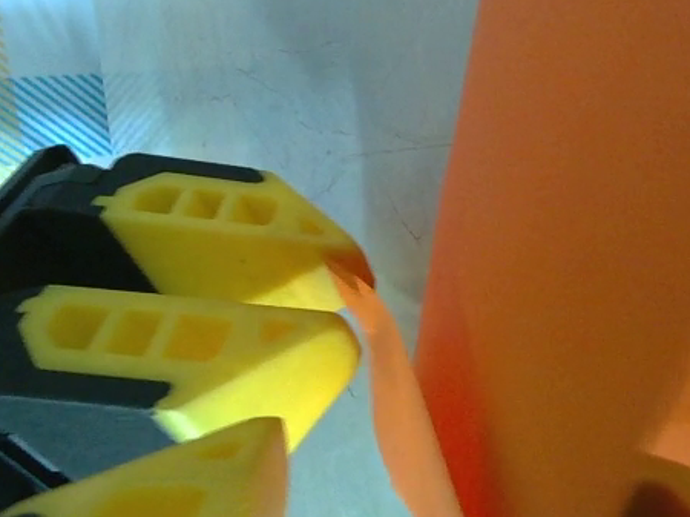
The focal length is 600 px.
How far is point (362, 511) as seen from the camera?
0.22 m

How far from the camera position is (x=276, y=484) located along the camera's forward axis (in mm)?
92

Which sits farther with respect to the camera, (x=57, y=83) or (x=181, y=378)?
(x=57, y=83)

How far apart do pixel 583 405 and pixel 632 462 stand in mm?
44

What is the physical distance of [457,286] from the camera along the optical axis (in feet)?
0.47

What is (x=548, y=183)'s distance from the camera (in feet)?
0.36

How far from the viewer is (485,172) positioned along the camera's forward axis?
126 mm

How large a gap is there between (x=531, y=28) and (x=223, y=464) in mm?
89

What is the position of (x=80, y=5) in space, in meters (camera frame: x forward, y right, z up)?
(0.584, -0.258, 0.247)

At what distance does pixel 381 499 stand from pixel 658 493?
147 millimetres

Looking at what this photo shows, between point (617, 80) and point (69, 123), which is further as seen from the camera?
point (69, 123)

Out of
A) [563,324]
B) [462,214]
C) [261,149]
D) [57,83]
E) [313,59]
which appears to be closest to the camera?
[563,324]

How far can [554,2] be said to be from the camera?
0.10 m

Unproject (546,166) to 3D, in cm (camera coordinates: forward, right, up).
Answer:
(11.1, 3.8, 1.7)

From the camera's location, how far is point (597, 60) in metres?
0.10

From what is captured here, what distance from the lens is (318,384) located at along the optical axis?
4.77 inches

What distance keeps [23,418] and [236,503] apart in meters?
0.06

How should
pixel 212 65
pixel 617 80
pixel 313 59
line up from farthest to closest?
pixel 212 65 > pixel 313 59 > pixel 617 80

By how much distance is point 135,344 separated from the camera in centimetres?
11.9

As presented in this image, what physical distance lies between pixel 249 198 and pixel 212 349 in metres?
0.04

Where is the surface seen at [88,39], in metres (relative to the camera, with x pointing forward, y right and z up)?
(0.599, -0.256, 0.219)

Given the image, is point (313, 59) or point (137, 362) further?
point (313, 59)
